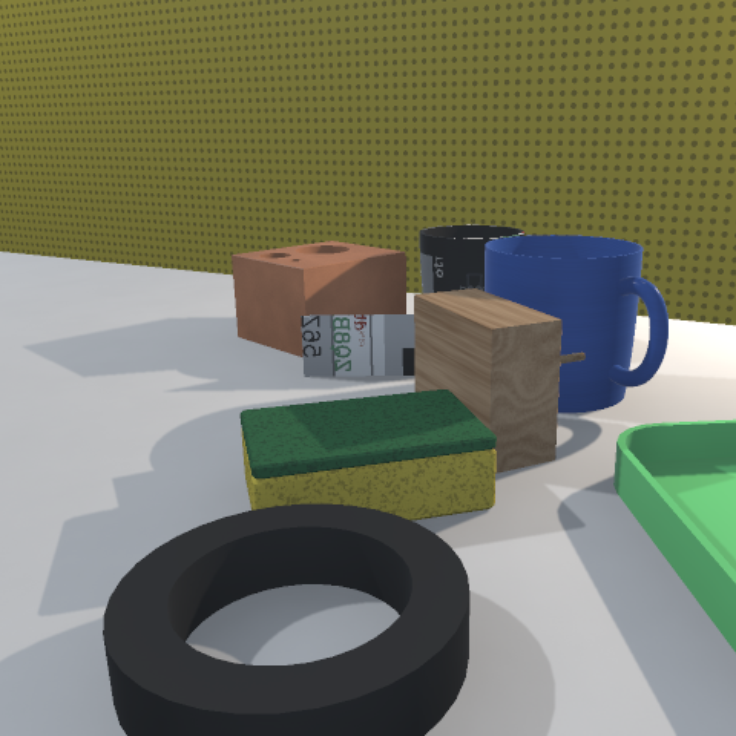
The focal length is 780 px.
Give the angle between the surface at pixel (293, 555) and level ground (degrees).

roughly 90°

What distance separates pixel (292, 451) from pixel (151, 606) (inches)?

roughly 3.8 inches

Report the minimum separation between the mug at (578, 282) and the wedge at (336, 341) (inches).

roughly 1.2 inches

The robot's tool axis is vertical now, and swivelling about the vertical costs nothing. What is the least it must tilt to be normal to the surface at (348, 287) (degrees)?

roughly 90°

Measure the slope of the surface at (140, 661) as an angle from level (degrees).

roughly 0°

